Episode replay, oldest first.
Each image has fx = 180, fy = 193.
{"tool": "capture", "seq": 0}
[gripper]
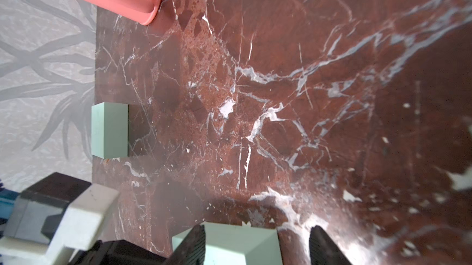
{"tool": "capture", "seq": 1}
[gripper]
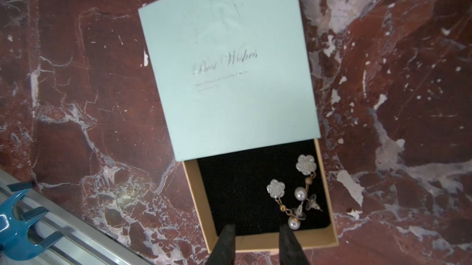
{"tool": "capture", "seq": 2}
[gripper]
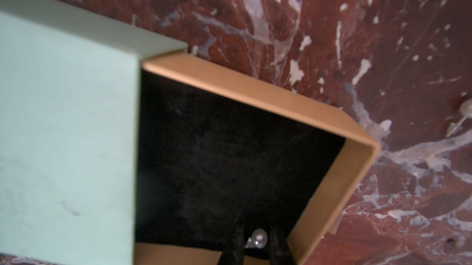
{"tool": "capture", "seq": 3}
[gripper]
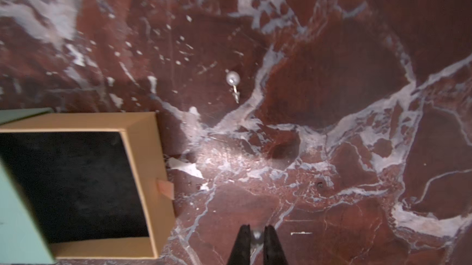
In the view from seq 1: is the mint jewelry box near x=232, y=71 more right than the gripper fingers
no
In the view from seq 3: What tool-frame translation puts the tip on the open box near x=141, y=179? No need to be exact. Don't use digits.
seven centimetres to the left, two centimetres up and two centimetres forward
